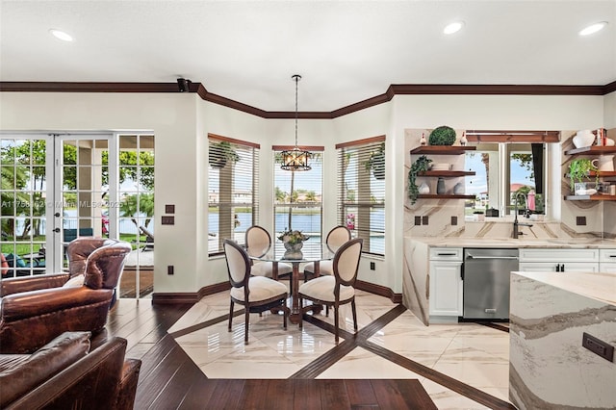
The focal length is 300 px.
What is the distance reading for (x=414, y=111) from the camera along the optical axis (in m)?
3.96

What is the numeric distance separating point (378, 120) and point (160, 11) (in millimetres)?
2957

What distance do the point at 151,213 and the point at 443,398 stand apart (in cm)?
396

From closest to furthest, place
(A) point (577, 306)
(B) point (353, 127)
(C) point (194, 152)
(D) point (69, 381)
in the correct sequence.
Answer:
1. (D) point (69, 381)
2. (A) point (577, 306)
3. (C) point (194, 152)
4. (B) point (353, 127)

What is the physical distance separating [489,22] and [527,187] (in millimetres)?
2421

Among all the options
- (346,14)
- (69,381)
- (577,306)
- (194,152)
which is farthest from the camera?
(194,152)

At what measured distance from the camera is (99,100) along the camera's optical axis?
155 inches

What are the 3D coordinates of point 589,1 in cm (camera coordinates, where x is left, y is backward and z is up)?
(-217, -231, 157)

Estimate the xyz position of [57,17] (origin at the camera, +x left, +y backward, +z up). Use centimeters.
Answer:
(215, -256, 161)

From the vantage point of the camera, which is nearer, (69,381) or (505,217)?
(69,381)

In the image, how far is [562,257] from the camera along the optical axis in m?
3.26

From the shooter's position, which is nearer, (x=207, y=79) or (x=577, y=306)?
(x=577, y=306)

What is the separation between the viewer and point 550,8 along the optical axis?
238 centimetres

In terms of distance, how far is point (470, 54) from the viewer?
3.12 meters

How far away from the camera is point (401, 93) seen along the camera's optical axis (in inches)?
155

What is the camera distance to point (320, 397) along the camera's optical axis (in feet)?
6.74

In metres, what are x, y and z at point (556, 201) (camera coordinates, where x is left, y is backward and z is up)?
(-3.30, -3.97, 0.04)

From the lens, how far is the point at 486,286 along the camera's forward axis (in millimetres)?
3271

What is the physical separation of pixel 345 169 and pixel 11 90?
185 inches

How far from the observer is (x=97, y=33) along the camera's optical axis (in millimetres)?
2779

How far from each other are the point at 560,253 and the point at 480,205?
41.1 inches

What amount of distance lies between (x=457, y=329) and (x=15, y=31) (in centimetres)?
519
